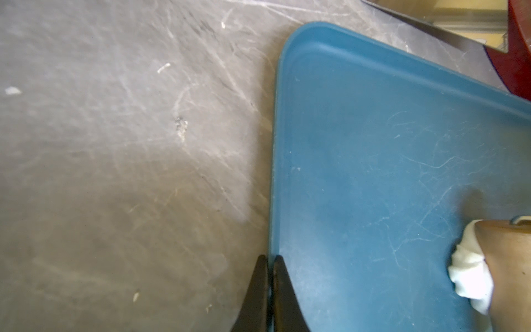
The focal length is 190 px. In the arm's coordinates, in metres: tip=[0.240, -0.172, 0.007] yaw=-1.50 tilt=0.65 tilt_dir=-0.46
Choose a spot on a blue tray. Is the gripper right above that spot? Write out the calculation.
Blue tray: pixel (402, 144)
Going straight down, the gripper lands at: (265, 263)
Gap right in the picture ≈ 0.107 m
Gap up in the picture ≈ 0.064 m
Picture right, in the arm's axes = (cos(yaw), sin(yaw)) = (cos(-1.50), sin(-1.50)) = (0.071, -0.997)
Picture up, in the arm's axes = (-sin(yaw), cos(yaw)) = (0.997, 0.071)
Move = gap right × picture right + gap up × picture up = 0.107 × (0.071, -0.997) + 0.064 × (0.997, 0.071) = (0.071, -0.102) m
Target = tip + move = (0.240, -0.172) + (0.071, -0.102) = (0.311, -0.274) m
Distance to move = √(0.071² + (-0.102)²) = 0.124 m
Lined up (within 0.02 m)? 0.124 ≥ 0.02, so no
